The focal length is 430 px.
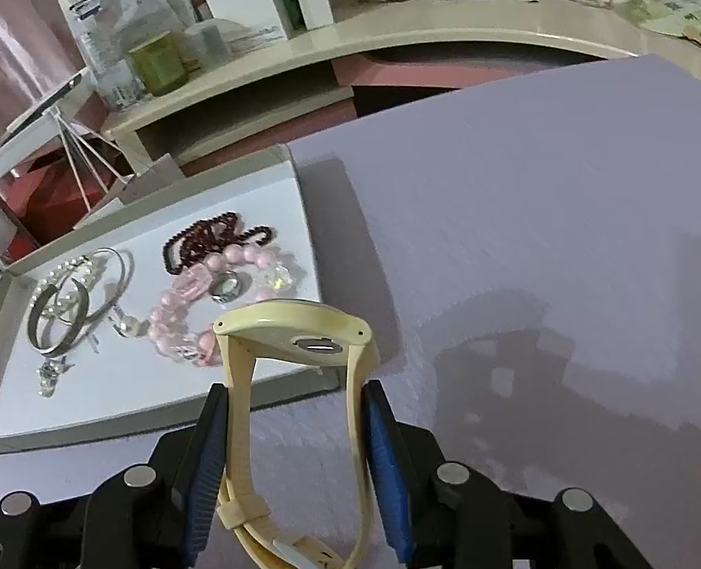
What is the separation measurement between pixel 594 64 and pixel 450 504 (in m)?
0.443

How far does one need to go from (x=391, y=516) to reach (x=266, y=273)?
0.189m

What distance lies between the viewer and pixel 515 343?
0.185 m

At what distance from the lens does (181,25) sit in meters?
0.571

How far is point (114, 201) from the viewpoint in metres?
0.551

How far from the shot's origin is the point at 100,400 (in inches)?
8.50

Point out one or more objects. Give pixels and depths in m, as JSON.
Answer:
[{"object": "cream watch", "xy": [290, 344], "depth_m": 0.117}, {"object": "curved desk", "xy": [435, 34], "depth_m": 0.516}]

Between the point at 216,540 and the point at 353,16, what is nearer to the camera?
the point at 216,540

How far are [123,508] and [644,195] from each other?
11.65 inches

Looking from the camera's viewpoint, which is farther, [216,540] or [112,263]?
[112,263]

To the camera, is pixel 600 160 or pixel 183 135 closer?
pixel 600 160

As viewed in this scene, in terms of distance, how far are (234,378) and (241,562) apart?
0.095 metres

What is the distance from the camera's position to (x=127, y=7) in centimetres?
51.4

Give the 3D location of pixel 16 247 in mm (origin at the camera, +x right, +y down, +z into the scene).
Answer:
(-590, -69, 586)

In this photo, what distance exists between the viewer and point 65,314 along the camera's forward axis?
0.279 meters

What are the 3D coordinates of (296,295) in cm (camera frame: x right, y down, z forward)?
(-3.0, 0.6, 23.3)

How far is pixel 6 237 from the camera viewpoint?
54.0 centimetres

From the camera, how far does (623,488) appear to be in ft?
0.425
